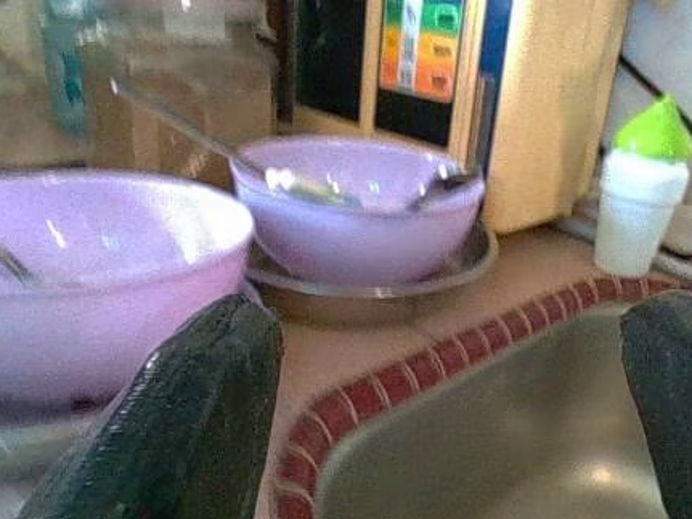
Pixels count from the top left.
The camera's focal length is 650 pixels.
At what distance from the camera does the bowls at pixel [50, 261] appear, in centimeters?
It's about 30 centimeters away.
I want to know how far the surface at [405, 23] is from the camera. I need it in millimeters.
About 430 millimeters.
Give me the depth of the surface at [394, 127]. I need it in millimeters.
Approximately 458 millimeters.
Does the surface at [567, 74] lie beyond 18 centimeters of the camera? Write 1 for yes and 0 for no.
1
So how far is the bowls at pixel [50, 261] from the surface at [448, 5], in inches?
approx 11 inches
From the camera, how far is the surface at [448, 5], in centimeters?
Around 40 centimeters.
